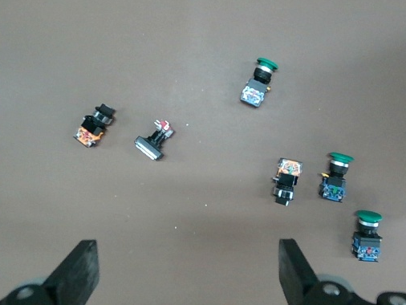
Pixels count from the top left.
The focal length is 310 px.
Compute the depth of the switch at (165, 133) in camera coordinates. 21 inches.
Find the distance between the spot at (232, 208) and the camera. 22 inches.
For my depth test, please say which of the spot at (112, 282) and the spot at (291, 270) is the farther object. The spot at (112, 282).
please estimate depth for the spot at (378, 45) 20 inches.
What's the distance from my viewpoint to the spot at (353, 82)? 20 inches.
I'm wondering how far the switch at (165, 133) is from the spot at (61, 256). 12 inches.
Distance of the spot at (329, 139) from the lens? 21 inches.
